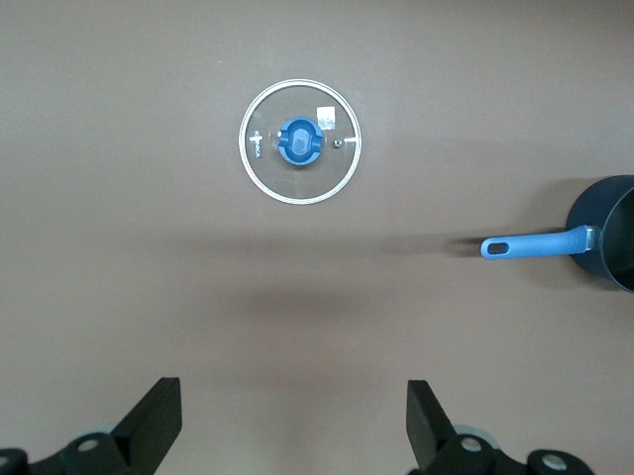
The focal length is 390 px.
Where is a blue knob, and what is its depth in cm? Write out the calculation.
Pixel: (300, 139)
Endpoints: (297, 164), (304, 117)
Apparent span = sqrt((304 - 297)^2 + (164 - 117)^2) = 48 px
Physical span ≈ 6.0 cm
Distance from the camera = focal length * physical span / apparent span = 390 * 6.0 / 48 = 48.8 cm
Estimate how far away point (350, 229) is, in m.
0.576
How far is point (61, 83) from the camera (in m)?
0.515
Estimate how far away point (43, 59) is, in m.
0.508
